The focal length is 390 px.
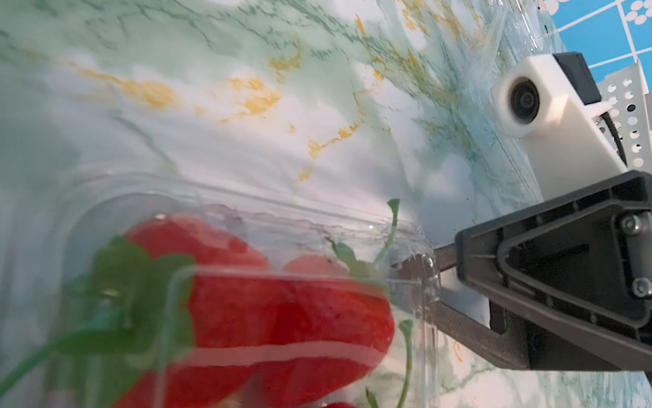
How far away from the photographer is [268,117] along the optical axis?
0.484ft

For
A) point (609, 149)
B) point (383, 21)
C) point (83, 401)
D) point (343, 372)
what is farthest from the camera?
point (383, 21)

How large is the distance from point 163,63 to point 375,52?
0.323 feet

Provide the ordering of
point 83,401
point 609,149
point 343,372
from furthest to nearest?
point 609,149
point 343,372
point 83,401

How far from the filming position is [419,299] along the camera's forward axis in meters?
0.160

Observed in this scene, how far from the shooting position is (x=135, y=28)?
0.126 meters

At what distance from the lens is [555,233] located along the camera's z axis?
0.132m

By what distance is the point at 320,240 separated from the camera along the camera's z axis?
0.496ft

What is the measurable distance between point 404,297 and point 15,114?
12.5 cm

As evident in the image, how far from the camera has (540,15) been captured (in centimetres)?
38.2

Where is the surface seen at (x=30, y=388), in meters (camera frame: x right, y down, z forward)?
(-0.059, 0.036, 0.099)

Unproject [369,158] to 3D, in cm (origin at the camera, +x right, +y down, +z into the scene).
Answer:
(2.1, -1.9, 17.5)

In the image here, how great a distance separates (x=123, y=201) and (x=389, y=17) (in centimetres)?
15.1

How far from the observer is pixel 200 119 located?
132mm

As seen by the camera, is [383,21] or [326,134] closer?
[326,134]

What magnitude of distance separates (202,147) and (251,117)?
0.021 metres

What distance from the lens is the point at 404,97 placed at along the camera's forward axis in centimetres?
19.9

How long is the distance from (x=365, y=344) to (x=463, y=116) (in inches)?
6.37

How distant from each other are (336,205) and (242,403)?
0.237ft

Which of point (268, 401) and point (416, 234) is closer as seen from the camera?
point (268, 401)

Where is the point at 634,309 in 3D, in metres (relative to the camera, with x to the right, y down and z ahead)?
(0.103, 0.033, 0.108)

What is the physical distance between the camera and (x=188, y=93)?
13.2cm

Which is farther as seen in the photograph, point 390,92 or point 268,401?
point 390,92
